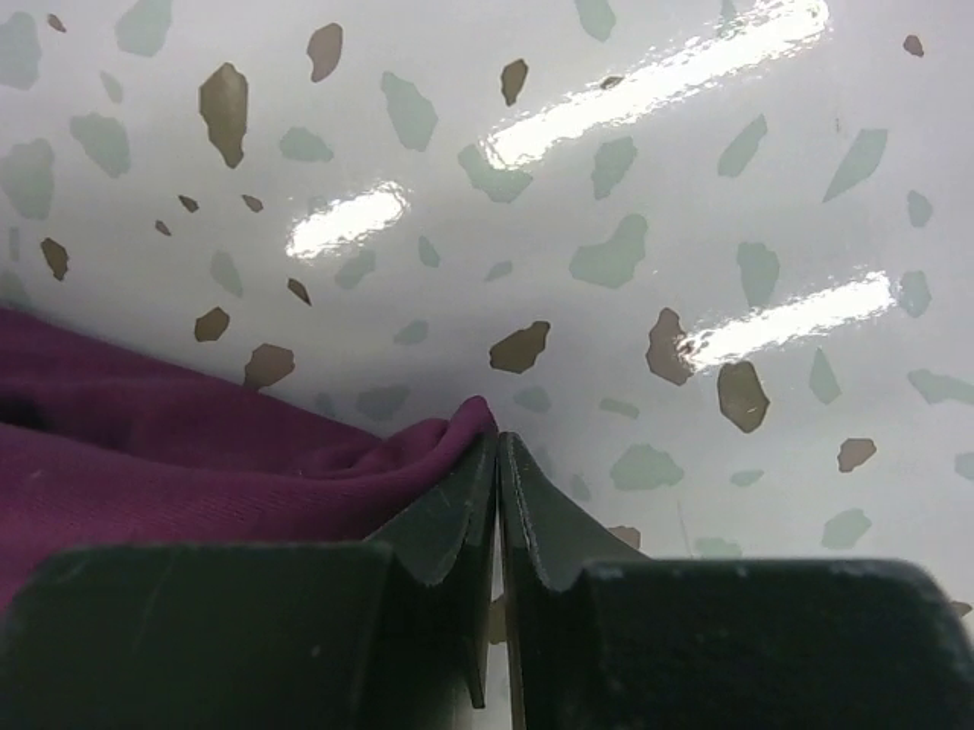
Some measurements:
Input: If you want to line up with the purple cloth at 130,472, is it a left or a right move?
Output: Left
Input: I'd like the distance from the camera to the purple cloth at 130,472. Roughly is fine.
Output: About 13 cm
